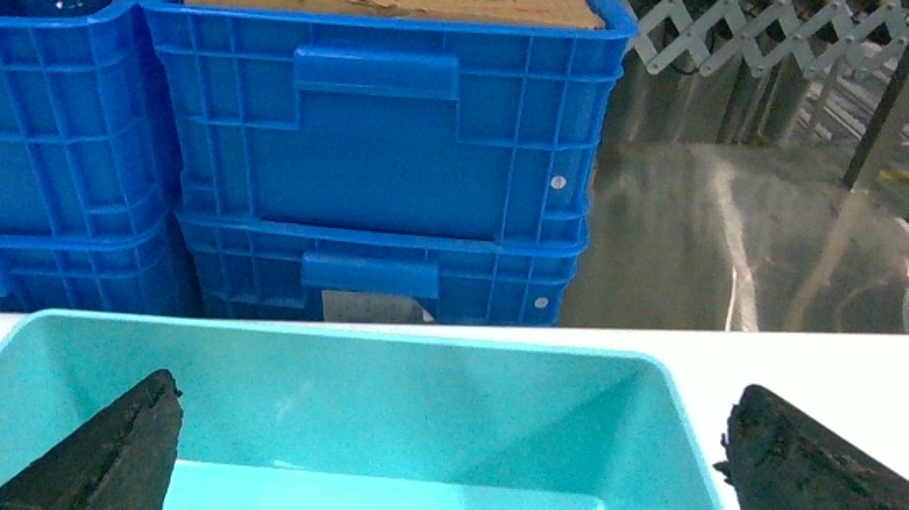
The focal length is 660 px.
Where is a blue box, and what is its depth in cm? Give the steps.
Pixel: (437, 128)
Endpoints: (175, 110), (611, 87)
Span in pixels = √((611 − 175)² + (110 − 87)²) = 437 px
Physical span ≈ 29.2 cm
Depth = focal length × physical span ÷ span in pixels = 660 × 29.2 ÷ 437 = 44.1 cm
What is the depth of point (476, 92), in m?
0.42
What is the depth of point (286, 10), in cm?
41.4
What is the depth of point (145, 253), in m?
0.48
